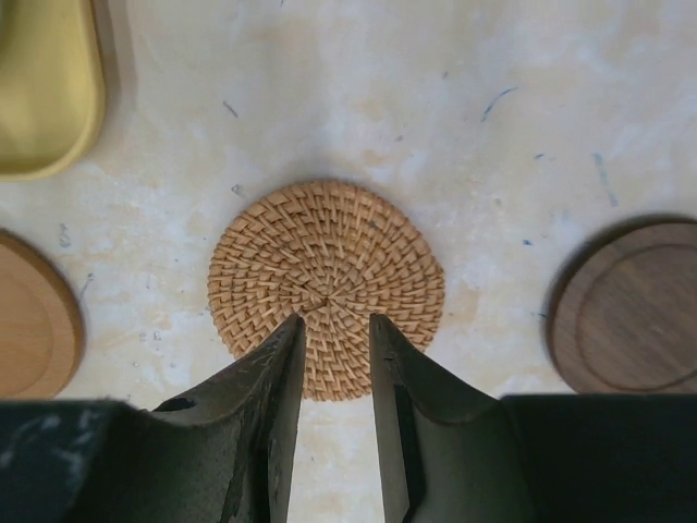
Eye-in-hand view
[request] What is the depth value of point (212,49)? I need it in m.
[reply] The depth is 0.160 m.
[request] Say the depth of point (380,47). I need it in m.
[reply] Depth: 0.160 m.
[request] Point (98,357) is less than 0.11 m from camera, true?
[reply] Nope.
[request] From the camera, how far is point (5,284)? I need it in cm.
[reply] 18.1 cm.
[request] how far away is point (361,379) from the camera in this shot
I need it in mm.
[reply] Maybe 193 mm.
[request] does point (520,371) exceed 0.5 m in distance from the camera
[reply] Nope.
